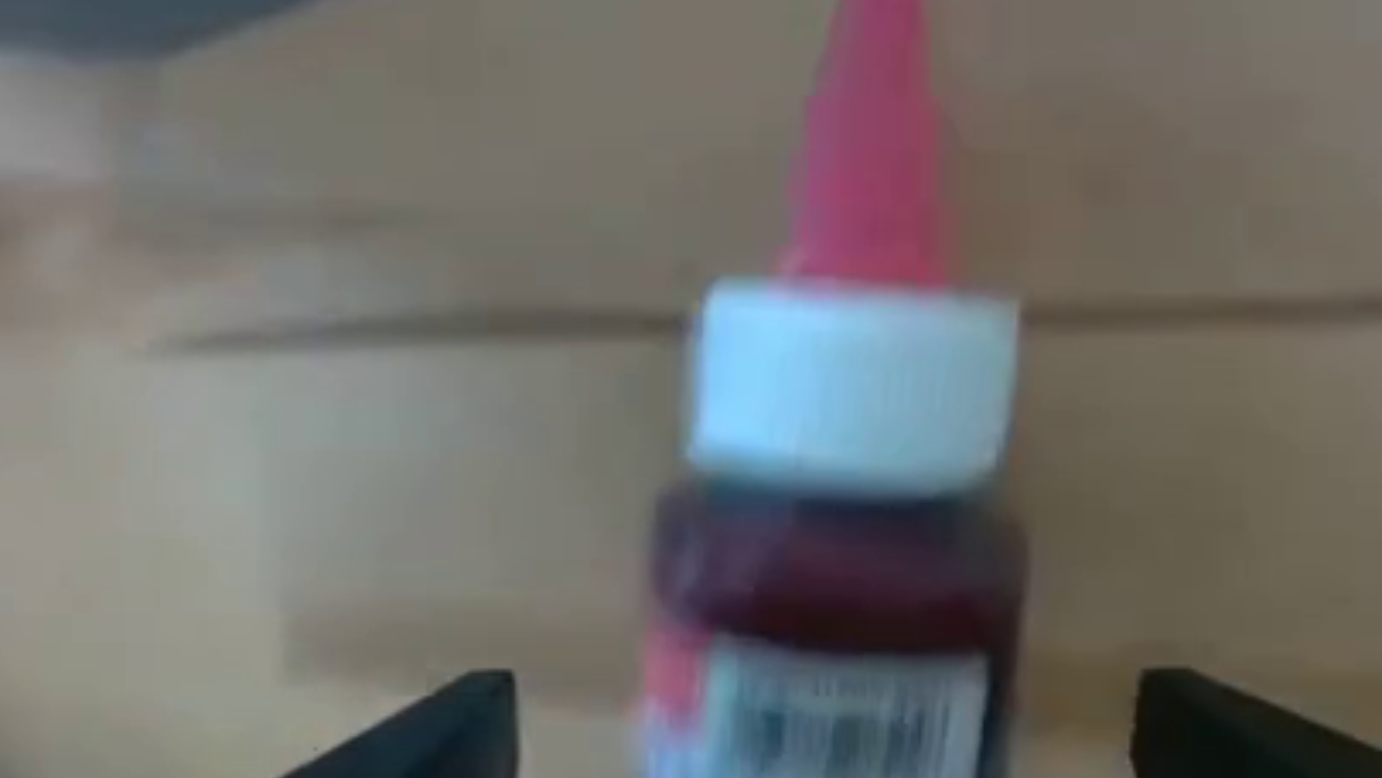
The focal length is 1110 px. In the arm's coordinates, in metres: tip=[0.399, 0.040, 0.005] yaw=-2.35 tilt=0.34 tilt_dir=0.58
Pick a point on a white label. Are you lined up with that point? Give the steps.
White label: pixel (810, 769)
Spot straight below the gripper: (856, 733)
Offset right in the picture: about 0.001 m
Offset up in the picture: about 0.005 m, after correcting for the viewing angle (in raw pixels, the point is below the landing spot)
Picture right, in the arm's axes = (cos(yaw), sin(yaw)) = (cos(-2.35), sin(-2.35)) = (-0.703, -0.711)
Picture up, in the arm's axes = (-sin(yaw), cos(yaw)) = (0.711, -0.703)
Move = offset right * picture right + offset up * picture up = 0.001 * (-0.703, -0.711) + 0.005 * (0.711, -0.703) = (0.003, -0.004) m
Goal = tip + move = (0.399, 0.040) + (0.003, -0.004) = (0.402, 0.036) m
Length of the move = sqrt(0.003^2 + (-0.004)^2) = 0.005 m
Lined up (within 0.02 m)? 0.005 < 0.02, so yes
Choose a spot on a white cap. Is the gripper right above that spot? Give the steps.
White cap: pixel (858, 377)
Spot straight below the gripper: (856, 733)
Offset right in the picture: about 0.002 m
Offset up in the picture: about 0.036 m
Picture right, in the arm's axes = (cos(yaw), sin(yaw)) = (cos(-2.35), sin(-2.35)) = (-0.703, -0.711)
Picture up, in the arm's axes = (-sin(yaw), cos(yaw)) = (0.711, -0.703)
Move = offset right * picture right + offset up * picture up = 0.002 * (-0.703, -0.711) + 0.036 * (0.711, -0.703) = (0.024, -0.027) m
Goal = tip + move = (0.399, 0.040) + (0.024, -0.027) = (0.423, 0.013) m
Length of the move = sqrt(0.024^2 + (-0.027)^2) = 0.036 m
Lined up (within 0.02 m)? 0.036 >= 0.02, so no
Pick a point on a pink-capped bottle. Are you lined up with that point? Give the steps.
Pink-capped bottle: pixel (841, 561)
Spot straight below the gripper: (856, 733)
Offset right in the picture: about 0.002 m
Offset up in the picture: about 0.022 m
Picture right, in the arm's axes = (cos(yaw), sin(yaw)) = (cos(-2.35), sin(-2.35)) = (-0.703, -0.711)
Picture up, in the arm's axes = (-sin(yaw), cos(yaw)) = (0.711, -0.703)
Move = offset right * picture right + offset up * picture up = 0.002 * (-0.703, -0.711) + 0.022 * (0.711, -0.703) = (0.014, -0.017) m
Goal = tip + move = (0.399, 0.040) + (0.014, -0.017) = (0.413, 0.023) m
Length of the move = sqrt(0.014^2 + (-0.017)^2) = 0.022 m
Lined up (within 0.02 m)? 0.022 >= 0.02, so no
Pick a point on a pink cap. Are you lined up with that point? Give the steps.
Pink cap: pixel (871, 117)
Spot straight below the gripper: (856, 733)
Offset right in the picture: about -0.003 m
Offset up in the picture: about 0.057 m
Picture right, in the arm's axes = (cos(yaw), sin(yaw)) = (cos(-2.35), sin(-2.35)) = (-0.703, -0.711)
Picture up, in the arm's axes = (-sin(yaw), cos(yaw)) = (0.711, -0.703)
Move = offset right * picture right + offset up * picture up = -0.003 * (-0.703, -0.711) + 0.057 * (0.711, -0.703) = (0.043, -0.038) m
Goal = tip + move = (0.399, 0.040) + (0.043, -0.038) = (0.442, 0.002) m
Length of the move = sqrt(0.043^2 + (-0.038)^2) = 0.057 m
Lined up (within 0.02 m)? 0.057 >= 0.02, so no
